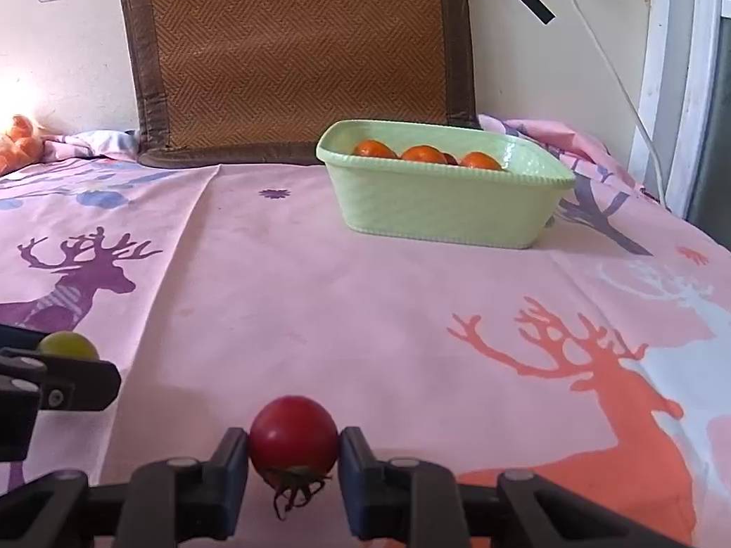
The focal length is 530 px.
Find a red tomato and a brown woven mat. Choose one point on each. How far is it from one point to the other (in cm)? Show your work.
Red tomato: pixel (294, 439), depth ≈ 13.0 cm
Brown woven mat: pixel (303, 17), depth ≈ 49.7 cm
Difference across the image ≈ 35.0 cm
Depth difference = 49.7 − 13.0 = 36.7 cm
Total distance = √(difference across the image² + depth difference²) = √(35.0² + 36.7²) = 50.7 cm
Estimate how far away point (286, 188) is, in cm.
41.5
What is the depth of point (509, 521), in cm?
7.6
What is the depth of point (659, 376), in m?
0.204
